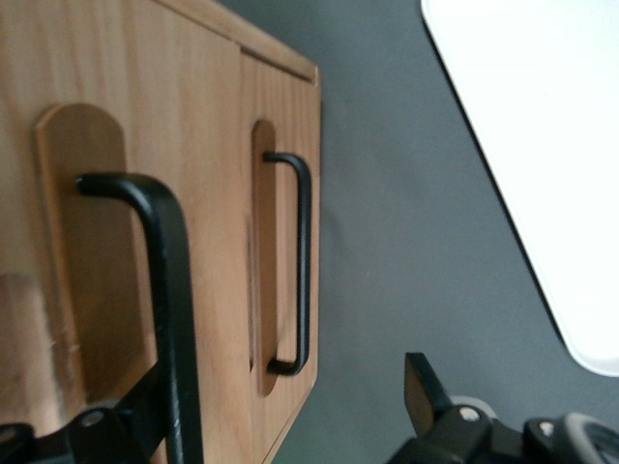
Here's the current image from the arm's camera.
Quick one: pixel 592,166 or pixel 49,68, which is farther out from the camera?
pixel 592,166

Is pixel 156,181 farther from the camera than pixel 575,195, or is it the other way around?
pixel 575,195

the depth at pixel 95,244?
approximately 5.2 inches

